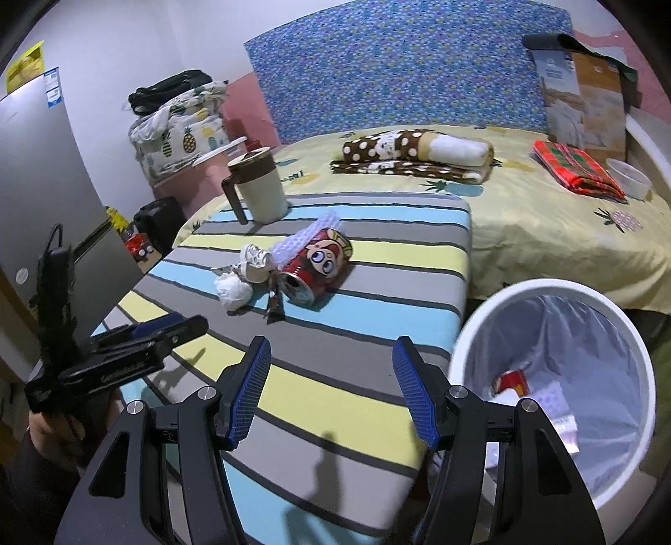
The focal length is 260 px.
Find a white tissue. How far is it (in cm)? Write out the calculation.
Position in the image: (234, 292)
Edges: (224, 272), (243, 305)
Size in pixels = sqrt((243 - 224)^2 + (305 - 272)^2) = 38 px
True size: about 4.5 cm
Distance = focal length * true size / size in pixels = 260 * 4.5 / 38 = 30.8 cm
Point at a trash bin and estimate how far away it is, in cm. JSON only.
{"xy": [518, 318], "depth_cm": 22.2}
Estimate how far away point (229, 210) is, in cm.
60.5
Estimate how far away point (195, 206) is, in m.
1.19
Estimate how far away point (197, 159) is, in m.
1.01
